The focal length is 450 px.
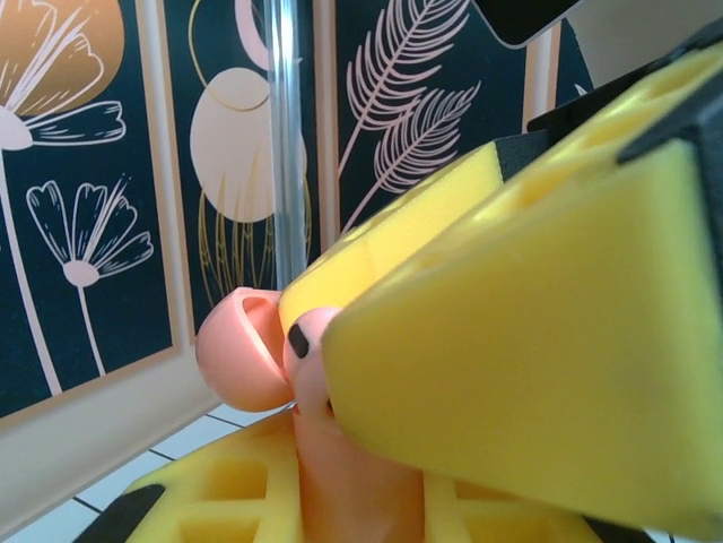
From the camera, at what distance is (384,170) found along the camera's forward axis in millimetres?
754

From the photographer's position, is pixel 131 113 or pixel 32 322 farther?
pixel 131 113

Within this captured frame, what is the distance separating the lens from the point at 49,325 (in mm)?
501

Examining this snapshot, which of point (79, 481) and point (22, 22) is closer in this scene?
point (22, 22)

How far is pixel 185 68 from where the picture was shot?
63.0 centimetres

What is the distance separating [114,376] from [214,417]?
16.0 centimetres

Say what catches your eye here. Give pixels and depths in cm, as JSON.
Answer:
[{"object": "pale pink charging case", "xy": [350, 487], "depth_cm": 6.5}, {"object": "pink earbud", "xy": [307, 341], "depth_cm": 6.6}]

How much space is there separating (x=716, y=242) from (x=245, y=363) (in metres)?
0.060

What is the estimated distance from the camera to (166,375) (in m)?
0.652

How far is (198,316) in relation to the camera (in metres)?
0.695

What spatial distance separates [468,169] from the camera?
103 mm

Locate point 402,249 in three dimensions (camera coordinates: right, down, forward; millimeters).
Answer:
(9, -5, 95)

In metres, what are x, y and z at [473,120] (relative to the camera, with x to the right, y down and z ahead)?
(0.172, -0.231, 0.670)

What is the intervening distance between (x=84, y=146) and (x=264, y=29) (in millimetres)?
399

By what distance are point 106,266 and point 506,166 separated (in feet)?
1.867

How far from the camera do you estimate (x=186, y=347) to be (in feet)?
2.237

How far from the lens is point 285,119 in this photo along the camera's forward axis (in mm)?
795

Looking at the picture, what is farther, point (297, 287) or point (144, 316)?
point (144, 316)
